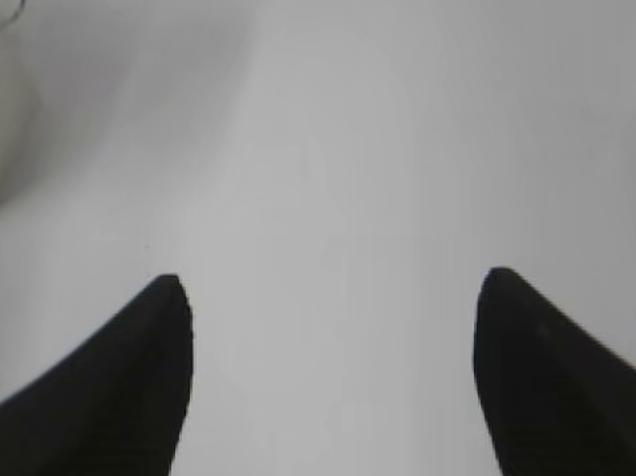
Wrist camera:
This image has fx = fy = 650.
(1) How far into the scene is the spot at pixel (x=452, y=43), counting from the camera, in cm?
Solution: approximately 48.0 centimeters
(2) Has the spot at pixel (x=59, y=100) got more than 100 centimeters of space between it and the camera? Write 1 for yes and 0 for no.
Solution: 0
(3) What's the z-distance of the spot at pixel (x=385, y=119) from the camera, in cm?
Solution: approximately 44.6 centimeters
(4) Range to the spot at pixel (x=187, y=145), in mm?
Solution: approximately 433 millimeters
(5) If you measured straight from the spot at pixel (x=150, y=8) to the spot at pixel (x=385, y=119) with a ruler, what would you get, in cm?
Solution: approximately 20.0 centimeters
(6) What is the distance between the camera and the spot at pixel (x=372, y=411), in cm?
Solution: approximately 35.9 centimeters
